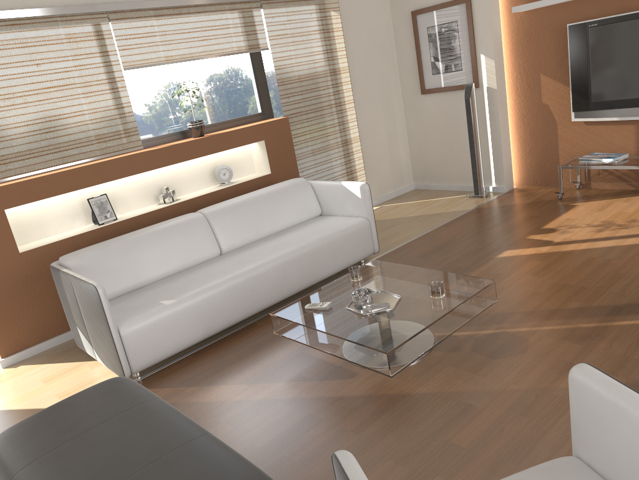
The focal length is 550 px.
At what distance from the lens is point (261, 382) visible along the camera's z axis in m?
3.03

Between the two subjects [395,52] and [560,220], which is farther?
[395,52]

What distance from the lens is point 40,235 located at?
417 cm

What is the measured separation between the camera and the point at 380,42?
6.14 m

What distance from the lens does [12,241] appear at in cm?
382

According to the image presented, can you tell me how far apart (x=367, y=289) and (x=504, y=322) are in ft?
2.72

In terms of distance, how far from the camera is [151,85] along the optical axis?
186 inches

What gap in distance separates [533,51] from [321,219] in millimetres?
2759

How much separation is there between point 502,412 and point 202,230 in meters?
2.53

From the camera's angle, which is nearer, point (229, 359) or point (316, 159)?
point (229, 359)

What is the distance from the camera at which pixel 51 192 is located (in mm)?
3957

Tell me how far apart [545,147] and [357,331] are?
12.6 feet

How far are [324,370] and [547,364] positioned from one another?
1141 millimetres

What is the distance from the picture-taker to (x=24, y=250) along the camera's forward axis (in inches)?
154

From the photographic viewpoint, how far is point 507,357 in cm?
284

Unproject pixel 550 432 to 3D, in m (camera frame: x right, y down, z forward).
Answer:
(0.94, 0.78, 2.25)

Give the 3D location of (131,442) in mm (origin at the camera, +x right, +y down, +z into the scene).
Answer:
(-713, 767, 2097)

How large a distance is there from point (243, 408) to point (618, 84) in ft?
14.0

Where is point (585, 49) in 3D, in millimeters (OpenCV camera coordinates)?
(2395, -1710, 4980)

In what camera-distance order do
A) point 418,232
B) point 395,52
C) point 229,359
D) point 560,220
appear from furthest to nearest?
1. point 395,52
2. point 418,232
3. point 560,220
4. point 229,359

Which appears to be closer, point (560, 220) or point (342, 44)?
point (560, 220)

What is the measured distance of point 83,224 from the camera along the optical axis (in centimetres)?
437

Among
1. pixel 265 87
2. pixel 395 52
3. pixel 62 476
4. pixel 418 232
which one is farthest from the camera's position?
pixel 395 52
